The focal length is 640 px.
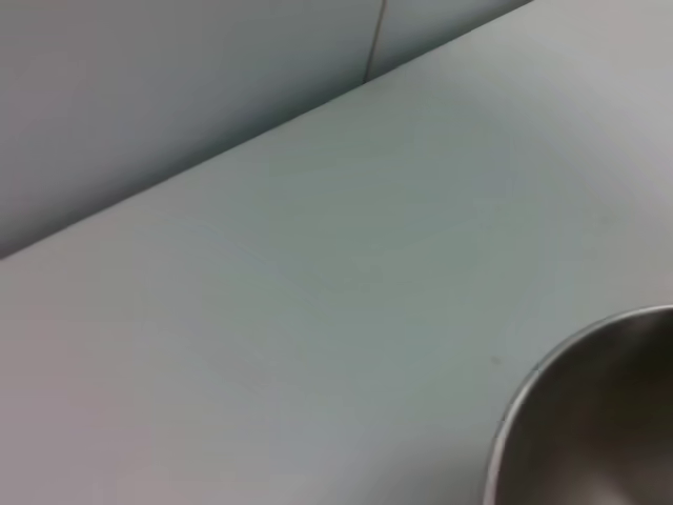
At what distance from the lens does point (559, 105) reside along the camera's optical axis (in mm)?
465

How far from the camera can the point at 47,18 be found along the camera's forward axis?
0.271m

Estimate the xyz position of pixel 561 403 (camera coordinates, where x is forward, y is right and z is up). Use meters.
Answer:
(0.236, 0.085, -0.054)

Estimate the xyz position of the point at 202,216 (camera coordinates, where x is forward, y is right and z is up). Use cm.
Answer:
(34.9, -6.9, 2.1)

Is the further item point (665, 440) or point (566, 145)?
point (566, 145)

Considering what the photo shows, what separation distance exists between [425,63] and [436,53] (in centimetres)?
1.8

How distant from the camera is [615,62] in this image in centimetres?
51.7

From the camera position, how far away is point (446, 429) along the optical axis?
0.292m

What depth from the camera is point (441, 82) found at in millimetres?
461

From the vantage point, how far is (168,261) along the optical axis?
12.86 inches

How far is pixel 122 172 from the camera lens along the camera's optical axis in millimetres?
358

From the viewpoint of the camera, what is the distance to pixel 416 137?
16.52 inches

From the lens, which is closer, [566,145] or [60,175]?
[60,175]

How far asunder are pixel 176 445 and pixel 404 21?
13.53 inches

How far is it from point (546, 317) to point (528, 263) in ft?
0.118

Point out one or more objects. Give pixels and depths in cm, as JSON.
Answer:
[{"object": "bowl", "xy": [589, 422], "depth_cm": 25.3}]

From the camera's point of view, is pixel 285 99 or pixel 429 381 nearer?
pixel 429 381

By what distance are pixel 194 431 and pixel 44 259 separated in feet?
0.384
